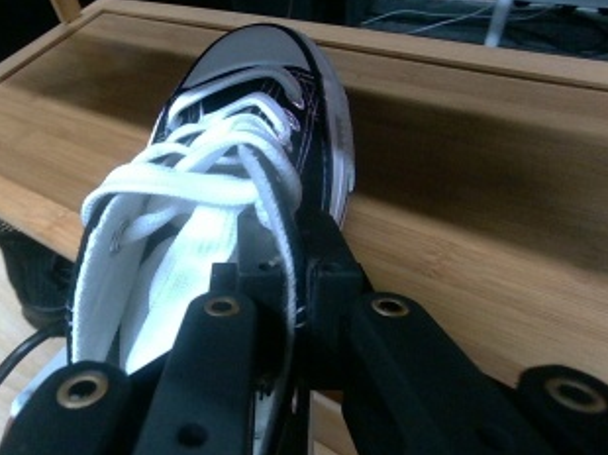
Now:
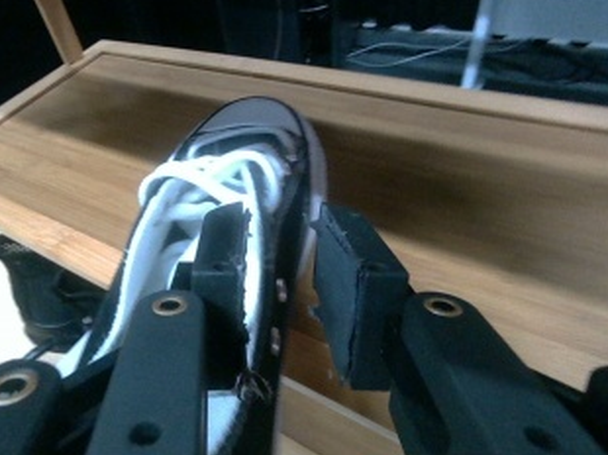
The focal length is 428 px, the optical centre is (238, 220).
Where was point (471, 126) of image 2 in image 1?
[527, 94]
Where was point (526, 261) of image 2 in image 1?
[604, 257]
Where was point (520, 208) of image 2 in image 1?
[592, 192]
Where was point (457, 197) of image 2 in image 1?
[514, 177]
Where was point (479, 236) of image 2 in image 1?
[543, 225]
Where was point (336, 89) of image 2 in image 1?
[366, 51]
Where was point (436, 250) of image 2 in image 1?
[491, 240]
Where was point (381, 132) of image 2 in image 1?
[420, 101]
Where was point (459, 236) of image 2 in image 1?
[519, 224]
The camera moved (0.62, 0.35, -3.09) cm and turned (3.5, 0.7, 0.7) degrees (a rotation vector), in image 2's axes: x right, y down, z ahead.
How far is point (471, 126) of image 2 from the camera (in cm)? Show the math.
Same point in image 1: (527, 94)
Lens distortion: small
Without the rotation = (527, 94) rotated by (-3.5, -0.7, -0.7) degrees = (514, 119)
Disparity in x = 514 − 471 = 43 px
Pixels from centre = 514 − 238 = 276 px
Depth = (focal length × move right − pixels from centre × move ahead) ÷ disparity = (428 × 0.62 − 276 × (-3.09)) ÷ 43 = (265.36 − (-852.84)) ÷ 43 = 1118.2 ÷ 43 = 26.0 cm
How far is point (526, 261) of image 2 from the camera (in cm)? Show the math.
Same point in image 1: (604, 257)
Lens distortion: small
Without the rotation = (604, 257) rotated by (-3.5, -0.7, -0.7) degrees = (598, 279)
Disparity in x = 598 − 526 = 72 px
Pixels from centre = 598 − 238 = 360 px
Depth = (focal length × move right − pixels from centre × move ahead) ÷ disparity = (428 × 0.62 − 360 × (-3.09)) ÷ 72 = (265.36 − (-1112.4)) ÷ 72 = 1377.76 ÷ 72 = 19.1 cm
